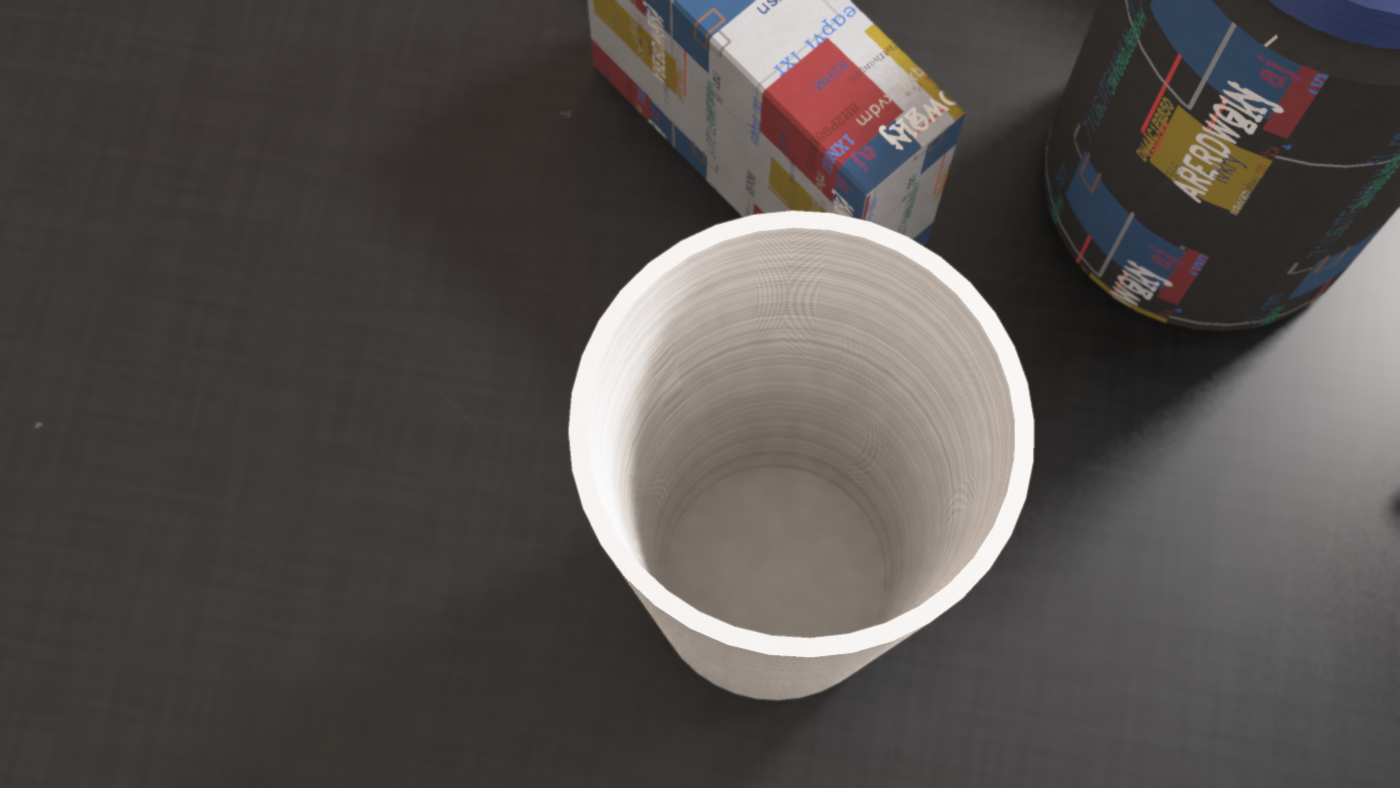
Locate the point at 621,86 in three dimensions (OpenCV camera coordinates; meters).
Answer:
(-0.018, -0.071, 0.471)

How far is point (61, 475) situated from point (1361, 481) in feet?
0.93

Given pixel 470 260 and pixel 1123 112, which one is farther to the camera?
pixel 470 260

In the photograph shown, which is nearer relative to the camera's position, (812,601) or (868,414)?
(868,414)

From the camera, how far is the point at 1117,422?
0.45 metres

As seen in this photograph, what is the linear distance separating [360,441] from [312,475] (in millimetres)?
13

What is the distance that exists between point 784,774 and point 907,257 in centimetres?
13.5

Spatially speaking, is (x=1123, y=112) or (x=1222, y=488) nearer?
(x=1123, y=112)

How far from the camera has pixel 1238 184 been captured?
1.257 ft

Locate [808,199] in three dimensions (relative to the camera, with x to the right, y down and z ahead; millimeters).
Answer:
(22, -40, 422)

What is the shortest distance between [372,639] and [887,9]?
189 millimetres

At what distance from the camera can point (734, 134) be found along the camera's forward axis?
43.1cm

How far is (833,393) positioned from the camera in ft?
1.32

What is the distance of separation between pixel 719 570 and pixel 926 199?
0.296ft

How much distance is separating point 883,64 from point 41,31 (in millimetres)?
207

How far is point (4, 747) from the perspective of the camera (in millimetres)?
430

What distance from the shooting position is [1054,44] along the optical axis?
480 mm

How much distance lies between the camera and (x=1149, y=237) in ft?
1.38

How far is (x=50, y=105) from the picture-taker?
0.47 m

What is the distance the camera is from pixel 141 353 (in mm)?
456

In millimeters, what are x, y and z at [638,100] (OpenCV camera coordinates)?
(-14, -67, 468)
